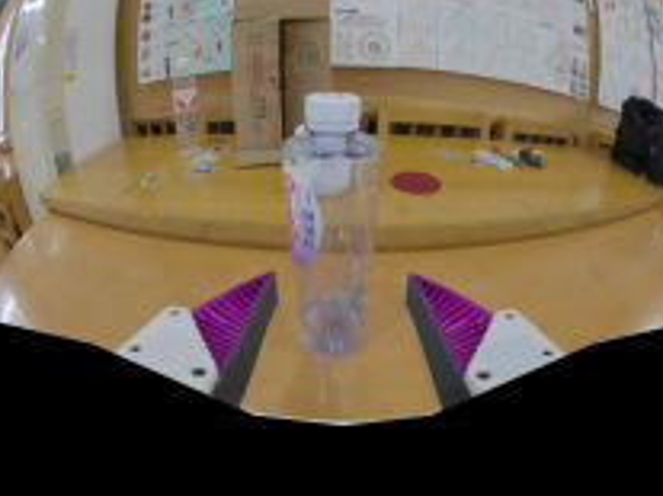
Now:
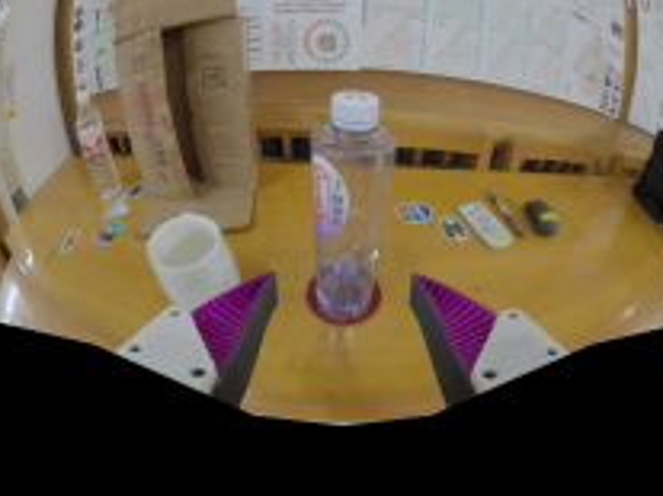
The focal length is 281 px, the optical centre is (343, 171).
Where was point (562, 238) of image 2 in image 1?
[550, 169]
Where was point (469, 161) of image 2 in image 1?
[474, 133]
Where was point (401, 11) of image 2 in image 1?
[422, 28]
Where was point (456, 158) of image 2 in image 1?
[464, 131]
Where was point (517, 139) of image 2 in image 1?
[507, 117]
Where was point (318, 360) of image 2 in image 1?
[415, 206]
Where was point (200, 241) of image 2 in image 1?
hidden
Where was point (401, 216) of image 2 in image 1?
[437, 155]
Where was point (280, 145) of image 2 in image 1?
hidden
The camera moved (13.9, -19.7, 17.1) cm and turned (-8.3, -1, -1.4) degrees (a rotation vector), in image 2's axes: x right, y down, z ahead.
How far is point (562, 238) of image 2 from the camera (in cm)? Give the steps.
In image 1: (550, 169)
Lens distortion: too large to triangulate
Depth ~ 38.4 cm
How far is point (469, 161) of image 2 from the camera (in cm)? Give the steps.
In image 1: (474, 133)
Lens distortion: too large to triangulate
Depth ~ 61.1 cm
